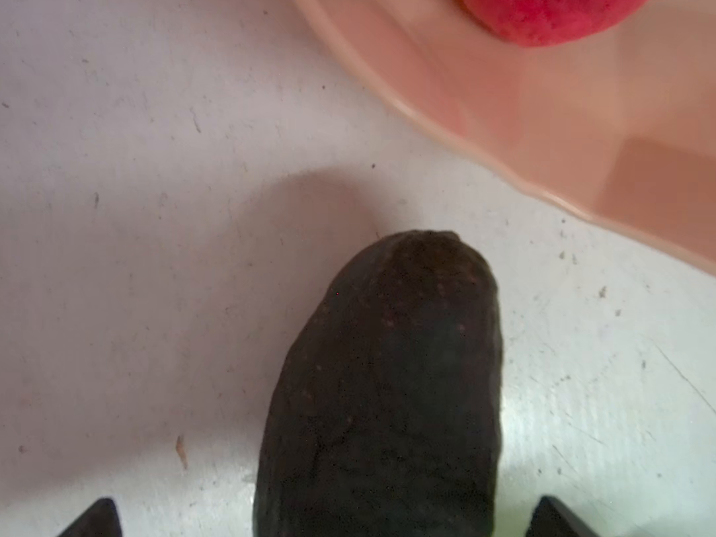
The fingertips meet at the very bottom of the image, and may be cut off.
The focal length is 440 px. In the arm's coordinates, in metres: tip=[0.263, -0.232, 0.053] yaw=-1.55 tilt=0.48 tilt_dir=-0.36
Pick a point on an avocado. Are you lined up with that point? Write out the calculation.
Avocado: pixel (375, 436)
Spot straight below the gripper: (317, 532)
Error right in the image ≈ 0.011 m
Error up in the image ≈ 0.021 m
Image right, in the arm's axes = (cos(yaw), sin(yaw)) = (cos(-1.55), sin(-1.55)) = (0.021, -1.000)
Image up, in the arm's axes = (-sin(yaw), cos(yaw)) = (1.000, 0.021)
Move = error right × image right + error up × image up = 0.011 × (0.021, -1.000) + 0.021 × (1.000, 0.021) = (0.021, -0.011) m
Goal = tip + move = (0.263, -0.232) + (0.021, -0.011) = (0.284, -0.243) m
Length of the move = √(0.021² + (-0.011)²) = 0.024 m
Lined up (within 0.02 m)? 0.024 ≥ 0.02, so no
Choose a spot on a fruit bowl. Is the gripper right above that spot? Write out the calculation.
Fruit bowl: pixel (712, 214)
Spot straight below the gripper: (317, 532)
Error right in the image ≈ 0.085 m
Error up in the image ≈ 0.063 m
Image right, in the arm's axes = (cos(yaw), sin(yaw)) = (cos(-1.55), sin(-1.55)) = (0.021, -1.000)
Image up, in the arm's axes = (-sin(yaw), cos(yaw)) = (1.000, 0.021)
Move = error right × image right + error up × image up = 0.085 × (0.021, -1.000) + 0.063 × (1.000, 0.021) = (0.065, -0.084) m
Goal = tip + move = (0.263, -0.232) + (0.065, -0.084) = (0.328, -0.316) m
Length of the move = √(0.065² + (-0.084)²) = 0.106 m
Lined up (within 0.02 m)? 0.106 ≥ 0.02, so no
